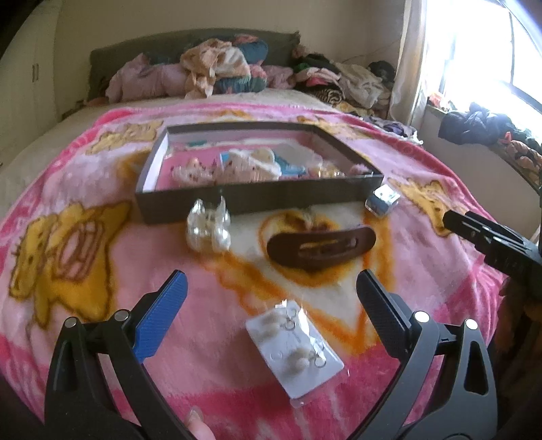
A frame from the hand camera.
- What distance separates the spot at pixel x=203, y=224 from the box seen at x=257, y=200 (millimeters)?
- Going straight from the spot at pixel x=203, y=224 to the box seen at x=257, y=200 covers 67 mm.
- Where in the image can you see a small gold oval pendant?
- This photo doesn't show any small gold oval pendant.
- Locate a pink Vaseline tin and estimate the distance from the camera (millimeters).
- I don't see the pink Vaseline tin anywhere in the frame.
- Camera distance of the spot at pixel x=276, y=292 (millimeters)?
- The distance from the camera to the spot at pixel x=276, y=292 is 153 mm.
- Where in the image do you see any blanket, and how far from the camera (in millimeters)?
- x=102, y=305, 113 mm
